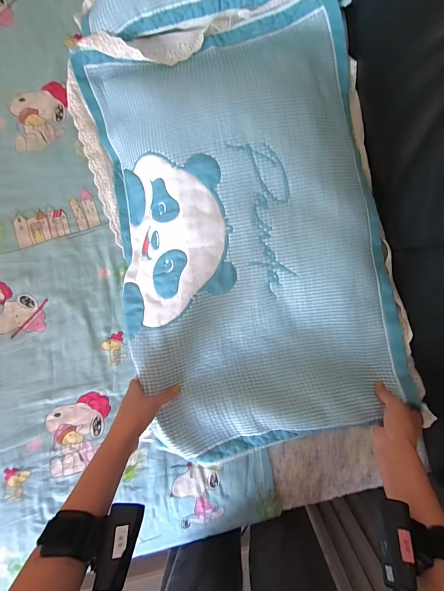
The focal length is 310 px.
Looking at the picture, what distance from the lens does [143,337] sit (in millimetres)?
536

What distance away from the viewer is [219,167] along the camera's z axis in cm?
47.6

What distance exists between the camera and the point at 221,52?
1.676 ft

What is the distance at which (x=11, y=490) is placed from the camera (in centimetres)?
60.4

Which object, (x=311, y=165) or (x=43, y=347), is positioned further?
(x=43, y=347)

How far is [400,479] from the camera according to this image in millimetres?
392

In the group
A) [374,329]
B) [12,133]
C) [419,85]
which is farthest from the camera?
[12,133]

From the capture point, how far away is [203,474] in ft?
1.952

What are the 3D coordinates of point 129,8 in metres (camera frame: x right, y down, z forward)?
(-0.154, -0.480, 0.475)

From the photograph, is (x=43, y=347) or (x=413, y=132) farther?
(x=43, y=347)

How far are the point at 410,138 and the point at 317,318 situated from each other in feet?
1.025

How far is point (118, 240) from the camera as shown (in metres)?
0.594

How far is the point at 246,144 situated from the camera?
1.526ft

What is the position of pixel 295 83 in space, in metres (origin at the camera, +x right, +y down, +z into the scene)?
(0.120, -0.347, 0.454)

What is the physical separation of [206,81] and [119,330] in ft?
1.539

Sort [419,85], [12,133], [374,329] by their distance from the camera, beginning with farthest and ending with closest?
[12,133] > [374,329] > [419,85]

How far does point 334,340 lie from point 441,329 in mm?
163

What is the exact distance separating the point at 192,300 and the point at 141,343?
11.1 centimetres

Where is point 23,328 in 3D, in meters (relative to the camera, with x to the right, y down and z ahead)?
(-0.353, 0.052, 0.602)

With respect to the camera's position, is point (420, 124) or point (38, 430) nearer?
point (420, 124)

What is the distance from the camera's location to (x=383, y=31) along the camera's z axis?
410 mm

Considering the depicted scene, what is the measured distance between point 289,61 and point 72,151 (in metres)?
0.430

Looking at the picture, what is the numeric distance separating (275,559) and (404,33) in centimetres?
84.2
